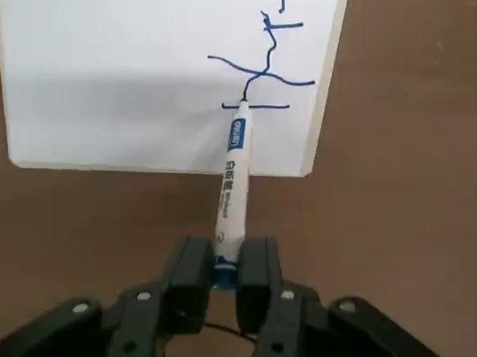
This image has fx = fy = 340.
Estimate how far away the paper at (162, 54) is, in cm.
22.6
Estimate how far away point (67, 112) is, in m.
0.23
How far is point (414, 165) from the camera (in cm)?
30.9
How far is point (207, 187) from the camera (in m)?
0.27
